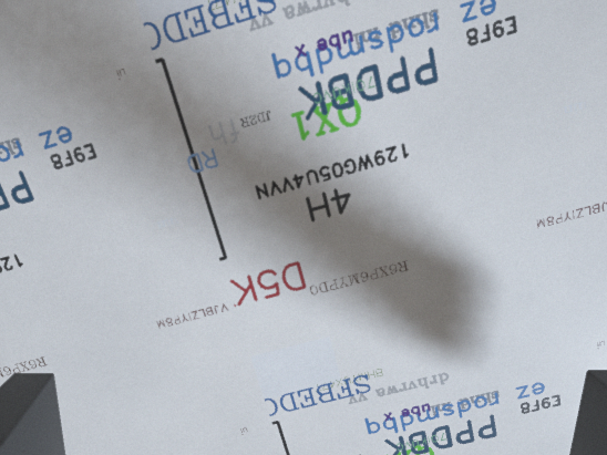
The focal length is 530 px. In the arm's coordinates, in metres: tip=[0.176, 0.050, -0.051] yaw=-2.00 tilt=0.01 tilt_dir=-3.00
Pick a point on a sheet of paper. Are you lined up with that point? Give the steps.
Sheet of paper: pixel (263, 254)
Spot straight below the gripper: (308, 374)
Gap right in the picture ≈ -0.010 m
Gap up in the picture ≈ 0.029 m
Picture right, in the arm's axes = (cos(yaw), sin(yaw)) = (cos(-2.00), sin(-2.00)) = (-0.416, -0.909)
Picture up, in the arm's axes = (-sin(yaw), cos(yaw)) = (0.909, -0.416)
Move = gap right × picture right + gap up × picture up = -0.010 × (-0.416, -0.909) + 0.029 × (0.909, -0.416) = (0.031, -0.003) m
New position = tip + move = (0.176, 0.050) + (0.031, -0.003) = (0.207, 0.047) m
Length of the move = √(0.031² + (-0.003)²) = 0.031 m
Lined up (within 0.02 m)? 0.031 ≥ 0.02, so no
